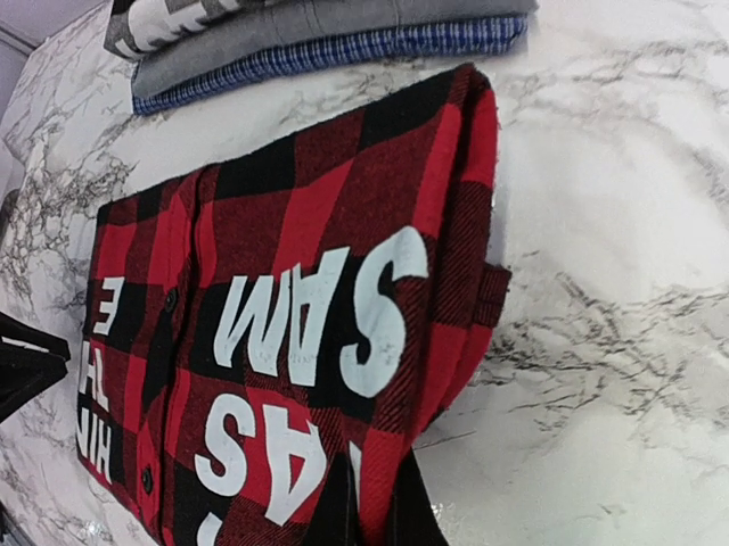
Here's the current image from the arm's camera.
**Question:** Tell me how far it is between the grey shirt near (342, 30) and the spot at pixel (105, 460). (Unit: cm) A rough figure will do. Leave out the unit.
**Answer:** 27

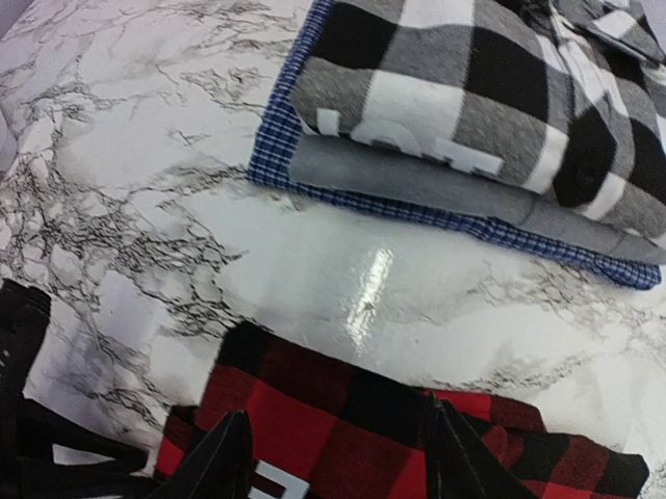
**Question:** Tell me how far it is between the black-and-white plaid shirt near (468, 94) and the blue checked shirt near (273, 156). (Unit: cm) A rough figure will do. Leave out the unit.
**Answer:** 12

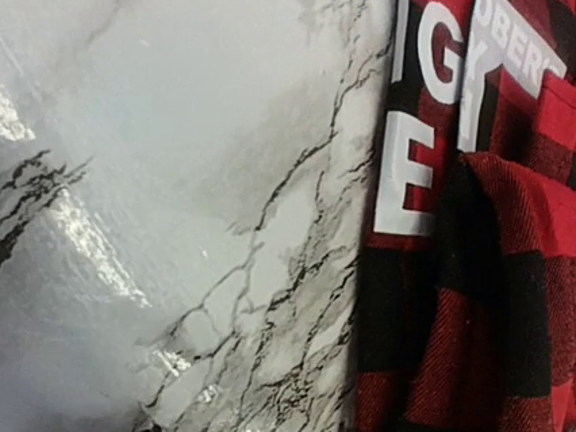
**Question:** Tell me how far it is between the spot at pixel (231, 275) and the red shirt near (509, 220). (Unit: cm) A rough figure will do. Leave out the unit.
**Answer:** 8

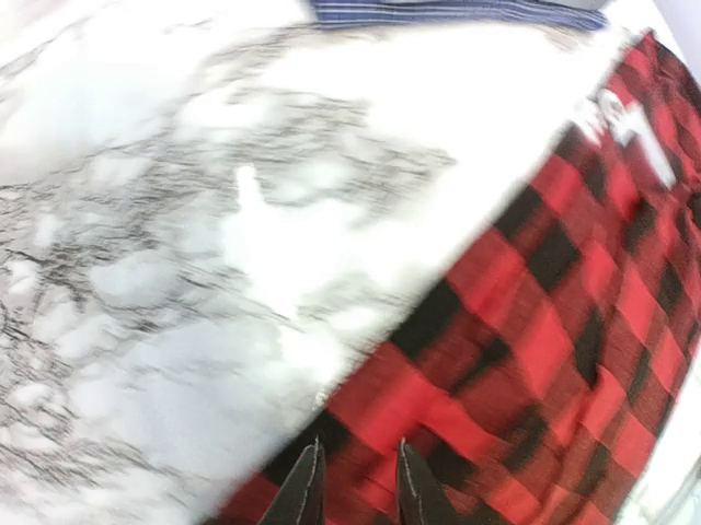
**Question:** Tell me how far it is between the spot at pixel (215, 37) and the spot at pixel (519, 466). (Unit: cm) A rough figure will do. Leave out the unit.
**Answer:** 27

